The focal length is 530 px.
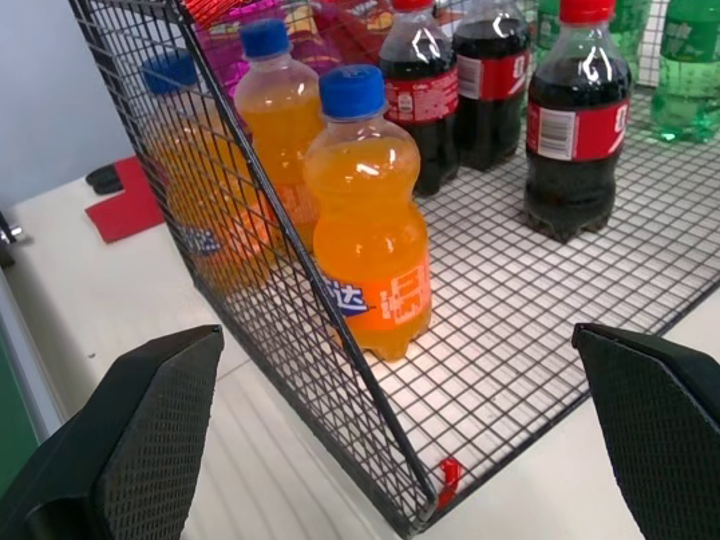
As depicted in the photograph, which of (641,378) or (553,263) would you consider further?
(553,263)

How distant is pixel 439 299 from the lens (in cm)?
33.8

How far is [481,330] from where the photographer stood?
0.313 metres

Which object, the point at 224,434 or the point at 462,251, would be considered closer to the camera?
the point at 224,434

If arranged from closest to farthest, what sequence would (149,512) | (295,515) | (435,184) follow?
(149,512) < (295,515) < (435,184)

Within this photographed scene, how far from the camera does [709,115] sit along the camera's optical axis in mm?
422

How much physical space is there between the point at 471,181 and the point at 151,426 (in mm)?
400

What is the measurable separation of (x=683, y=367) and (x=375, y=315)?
0.202 metres

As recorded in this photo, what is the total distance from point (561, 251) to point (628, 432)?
290 mm

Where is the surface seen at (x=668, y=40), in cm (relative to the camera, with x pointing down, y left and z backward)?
(-17.4, -23.4, -40.5)

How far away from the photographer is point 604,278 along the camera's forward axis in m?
0.331

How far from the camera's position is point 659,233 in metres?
0.357

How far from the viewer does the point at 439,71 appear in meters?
0.365

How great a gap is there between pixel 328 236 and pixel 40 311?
26.4 cm

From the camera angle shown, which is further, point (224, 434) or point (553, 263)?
point (553, 263)

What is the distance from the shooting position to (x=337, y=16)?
51.7 cm

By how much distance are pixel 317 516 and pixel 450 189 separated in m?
0.281

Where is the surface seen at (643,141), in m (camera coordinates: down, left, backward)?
(-0.111, -0.244, -0.458)

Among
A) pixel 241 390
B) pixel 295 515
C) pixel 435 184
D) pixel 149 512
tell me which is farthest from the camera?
pixel 435 184

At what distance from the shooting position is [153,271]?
0.407 meters

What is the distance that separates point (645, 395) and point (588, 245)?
30.2cm

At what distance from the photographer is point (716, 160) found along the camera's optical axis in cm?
41.9

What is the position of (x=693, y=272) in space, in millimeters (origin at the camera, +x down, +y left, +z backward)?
(2, -206, -324)
